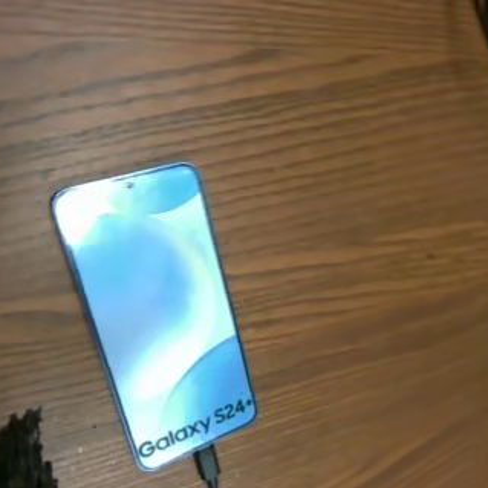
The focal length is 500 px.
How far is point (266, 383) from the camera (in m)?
0.313
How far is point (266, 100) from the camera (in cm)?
28.9
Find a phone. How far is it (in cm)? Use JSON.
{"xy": [132, 219], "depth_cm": 25.3}
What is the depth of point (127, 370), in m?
0.261
